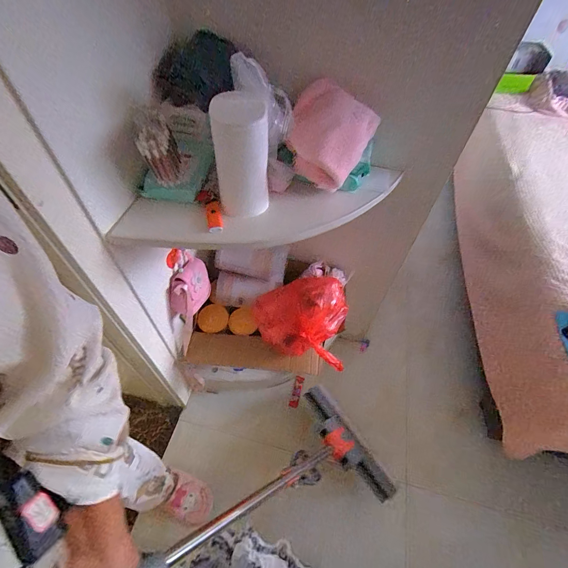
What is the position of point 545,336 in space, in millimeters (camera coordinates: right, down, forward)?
(819, 164, 973)

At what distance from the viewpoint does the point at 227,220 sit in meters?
0.549

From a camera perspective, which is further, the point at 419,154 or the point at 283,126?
the point at 419,154

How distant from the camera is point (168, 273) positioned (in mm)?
794

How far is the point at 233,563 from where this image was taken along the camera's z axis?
59.4cm

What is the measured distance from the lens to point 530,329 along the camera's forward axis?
101.9 cm

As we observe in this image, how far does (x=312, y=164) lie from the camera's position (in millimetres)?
545

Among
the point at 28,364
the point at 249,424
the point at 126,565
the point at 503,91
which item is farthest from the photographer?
the point at 503,91

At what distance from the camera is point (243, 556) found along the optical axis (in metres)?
0.599

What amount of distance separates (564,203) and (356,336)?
104.1cm

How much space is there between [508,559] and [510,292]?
2.708ft

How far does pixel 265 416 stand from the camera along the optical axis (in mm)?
1164

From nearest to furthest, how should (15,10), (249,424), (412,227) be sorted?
(15,10) < (412,227) < (249,424)

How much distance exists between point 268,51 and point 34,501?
2.184ft

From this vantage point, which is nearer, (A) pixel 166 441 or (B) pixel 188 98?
(B) pixel 188 98

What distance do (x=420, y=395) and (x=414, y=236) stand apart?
67.9 cm

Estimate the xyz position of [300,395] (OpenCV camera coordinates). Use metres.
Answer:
(0.065, 0.428, 1.192)

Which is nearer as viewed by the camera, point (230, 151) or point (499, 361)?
point (230, 151)

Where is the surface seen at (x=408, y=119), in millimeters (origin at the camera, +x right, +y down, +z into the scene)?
(220, -292, 550)

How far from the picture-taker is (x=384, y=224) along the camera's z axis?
91.5 cm

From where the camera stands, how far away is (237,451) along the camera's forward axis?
3.595 feet

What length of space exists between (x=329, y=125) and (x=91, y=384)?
52.0 cm

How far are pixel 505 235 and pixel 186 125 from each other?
1298 millimetres
